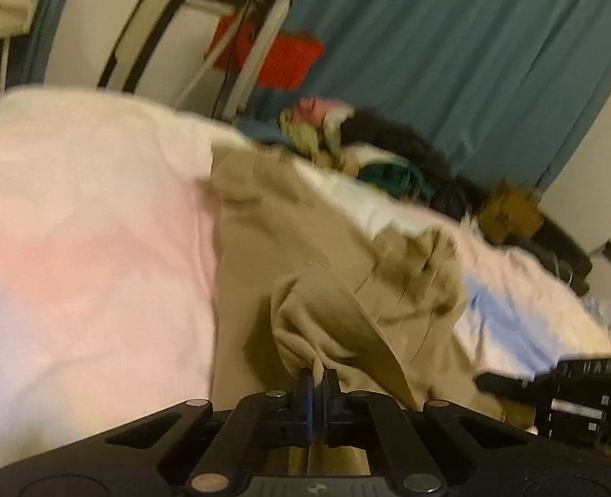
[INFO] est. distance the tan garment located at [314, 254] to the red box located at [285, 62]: 981 millimetres
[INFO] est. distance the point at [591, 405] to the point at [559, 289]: 662 millimetres
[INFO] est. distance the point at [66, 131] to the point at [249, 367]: 300 millimetres
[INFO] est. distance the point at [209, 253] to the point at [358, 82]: 1378 millimetres
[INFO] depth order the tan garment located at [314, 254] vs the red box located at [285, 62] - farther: the red box
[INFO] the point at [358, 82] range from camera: 1409 millimetres
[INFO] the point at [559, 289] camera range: 669 millimetres
